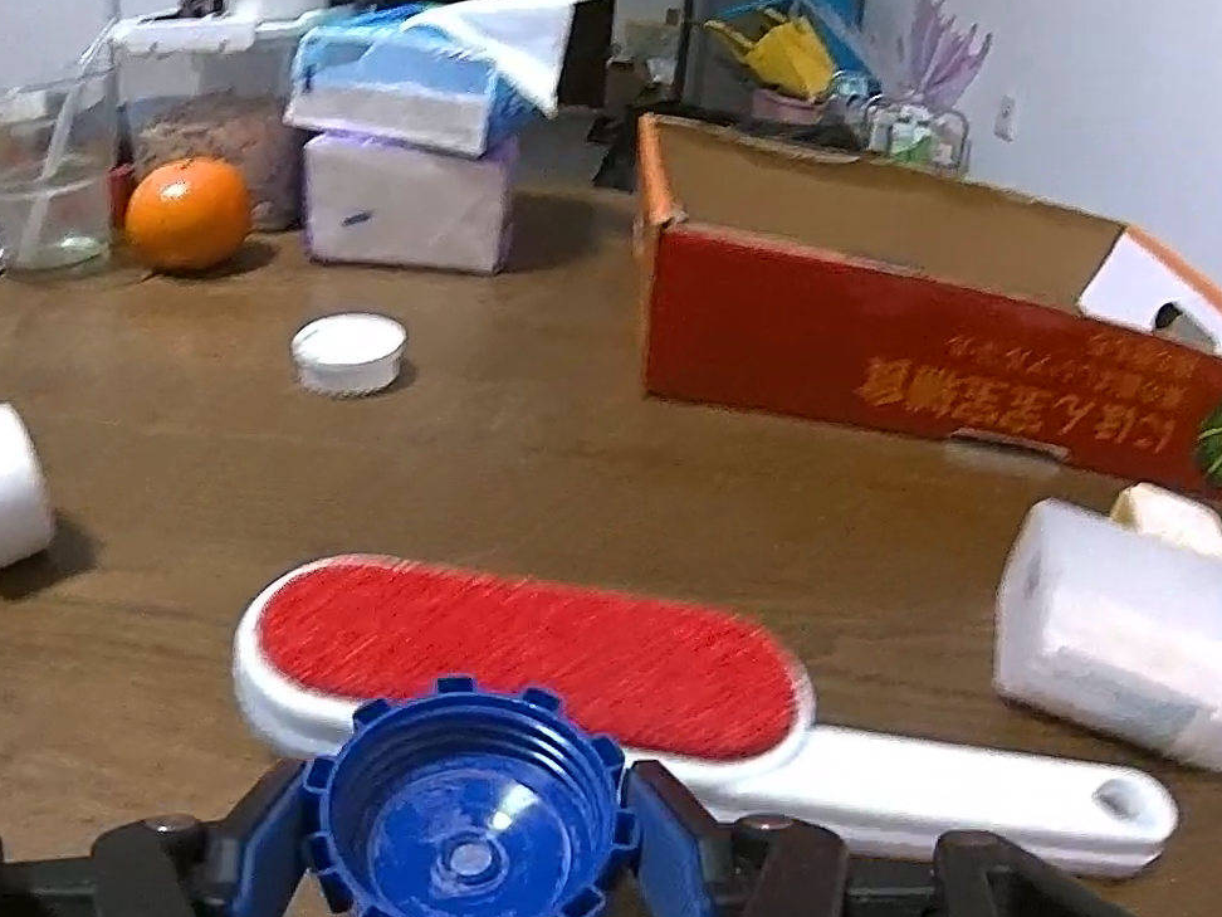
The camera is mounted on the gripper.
Operator: Determine the physical width of the small white lid at [348, 356].
A: 0.07 meters
B: 0.12 meters
C: 0.04 meters
Robot: C
Operator: depth check: the small white lid at [348, 356] vs the blue cap at [474, 827], which is farther
A: the small white lid
B: the blue cap
Robot: A
Operator: Let me know the depth of the red box at [830, 288].
A: 0.32 meters
B: 0.62 meters
Robot: A
